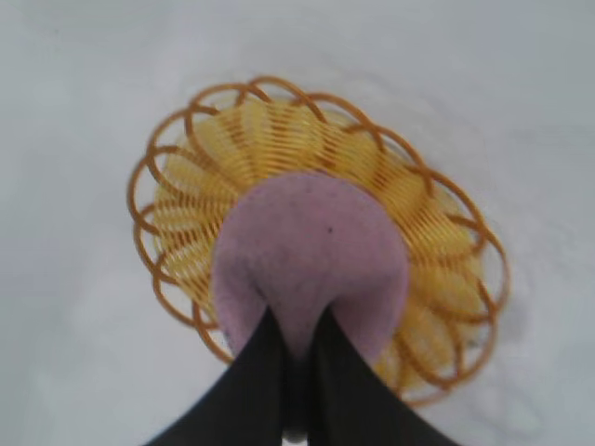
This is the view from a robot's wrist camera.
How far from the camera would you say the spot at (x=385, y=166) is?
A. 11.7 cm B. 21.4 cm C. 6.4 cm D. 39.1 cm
B
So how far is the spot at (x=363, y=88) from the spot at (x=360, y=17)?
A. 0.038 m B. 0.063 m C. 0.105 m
A
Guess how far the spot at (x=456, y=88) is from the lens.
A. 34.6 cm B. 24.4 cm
B
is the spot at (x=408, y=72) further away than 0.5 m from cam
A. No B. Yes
A
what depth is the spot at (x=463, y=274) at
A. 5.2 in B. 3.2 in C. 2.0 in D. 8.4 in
D
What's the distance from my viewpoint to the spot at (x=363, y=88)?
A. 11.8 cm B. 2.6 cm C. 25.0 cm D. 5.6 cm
C
